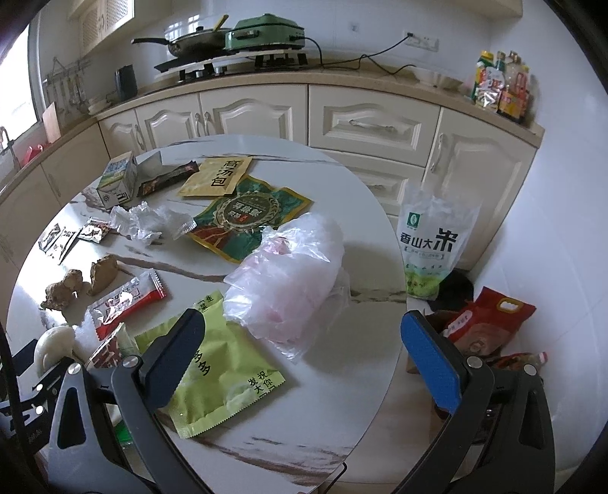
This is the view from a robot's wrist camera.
[request] I want to know how far the plastic bag at (x=293, y=277) is from the camera. Use centimeters. Answer in a sentence.
[reply] I'd estimate 14.0 cm.
[request] Is the green packet at (x=224, y=384) farther from the camera than the surface at (x=335, y=54)? (yes/no)
[reply] no
[request] the depth at the surface at (x=189, y=272) in centimeters? Tell me briefly.
[reply] About 18.0 cm from the camera.
[request] What's the distance from my viewpoint to the surface at (x=439, y=127) in centimeters? Answer in a sentence.
[reply] That's 56.8 cm.
[request] What distance separates the surface at (x=167, y=271) from the camera in centimeters? Tell me briefly.
[reply] 18.0 cm, roughly.
